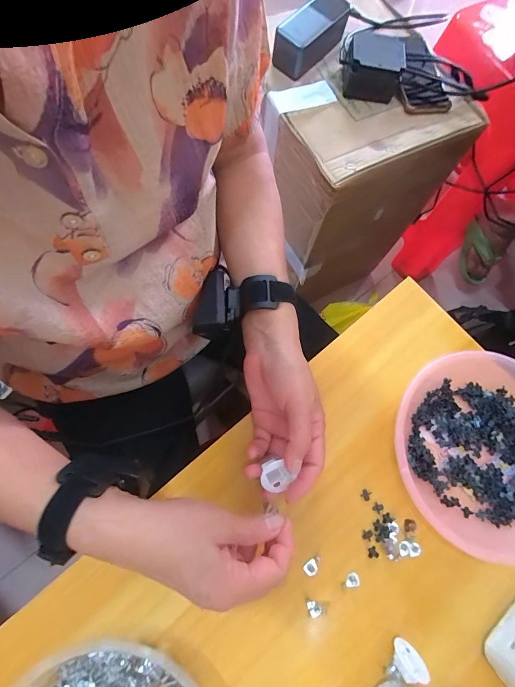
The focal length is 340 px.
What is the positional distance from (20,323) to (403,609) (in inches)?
15.87

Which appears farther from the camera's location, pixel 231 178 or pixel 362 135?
pixel 362 135

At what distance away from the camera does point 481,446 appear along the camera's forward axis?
36.1cm

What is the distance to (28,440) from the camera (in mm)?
267

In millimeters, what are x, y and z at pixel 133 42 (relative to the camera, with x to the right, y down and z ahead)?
(-70, -170, 195)

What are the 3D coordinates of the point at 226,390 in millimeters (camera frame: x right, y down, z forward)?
(-70, 106, 769)

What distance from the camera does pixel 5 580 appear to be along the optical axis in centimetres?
69.2

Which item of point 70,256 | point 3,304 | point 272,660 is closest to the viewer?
point 3,304

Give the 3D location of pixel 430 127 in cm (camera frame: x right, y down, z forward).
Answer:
(26.2, -32.8, 52.2)

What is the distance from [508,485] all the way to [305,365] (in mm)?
248

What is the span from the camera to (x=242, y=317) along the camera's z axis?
1.107ft

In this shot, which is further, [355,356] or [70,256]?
[355,356]

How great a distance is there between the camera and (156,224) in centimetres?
27.9

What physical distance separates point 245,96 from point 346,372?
0.28m

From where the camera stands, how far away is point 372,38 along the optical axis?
488 millimetres

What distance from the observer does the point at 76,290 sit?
278mm

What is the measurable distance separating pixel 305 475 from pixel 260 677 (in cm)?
17.7

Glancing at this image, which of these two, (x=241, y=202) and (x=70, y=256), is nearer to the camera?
(x=70, y=256)

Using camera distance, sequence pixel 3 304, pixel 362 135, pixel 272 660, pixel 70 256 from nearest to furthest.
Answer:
pixel 3 304
pixel 70 256
pixel 272 660
pixel 362 135

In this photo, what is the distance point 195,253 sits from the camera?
0.34m

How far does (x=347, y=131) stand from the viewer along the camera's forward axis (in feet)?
1.68

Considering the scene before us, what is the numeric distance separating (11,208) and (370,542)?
392 mm
